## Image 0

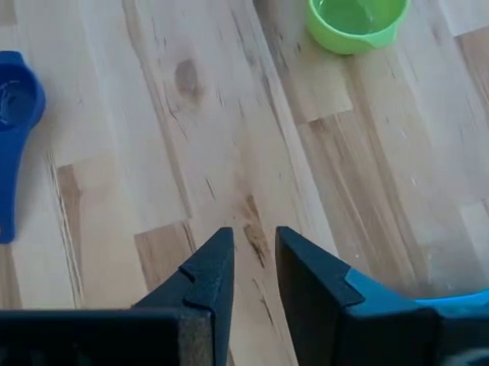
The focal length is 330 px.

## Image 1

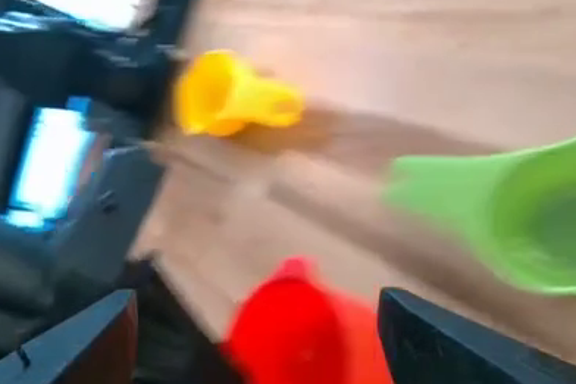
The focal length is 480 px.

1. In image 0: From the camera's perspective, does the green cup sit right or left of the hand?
Right.
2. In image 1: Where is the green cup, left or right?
Right.
